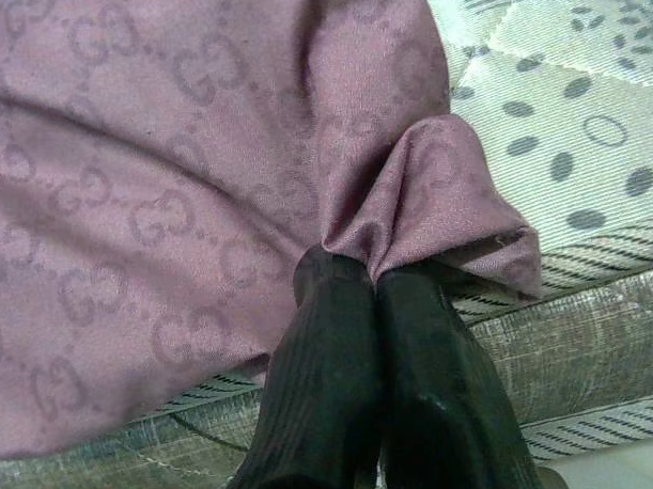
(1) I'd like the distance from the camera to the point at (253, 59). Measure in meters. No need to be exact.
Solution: Looks like 0.09 meters.
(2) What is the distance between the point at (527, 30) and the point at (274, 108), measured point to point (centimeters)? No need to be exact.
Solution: I get 7 centimeters.
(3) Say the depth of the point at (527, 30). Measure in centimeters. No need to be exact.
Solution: Estimated at 11 centimeters.
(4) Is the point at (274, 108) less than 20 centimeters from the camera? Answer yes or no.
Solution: yes
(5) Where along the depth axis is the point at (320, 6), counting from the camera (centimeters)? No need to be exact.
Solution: Looks like 9 centimeters.
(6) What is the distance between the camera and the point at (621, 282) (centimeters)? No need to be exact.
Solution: Depth: 9 centimeters.
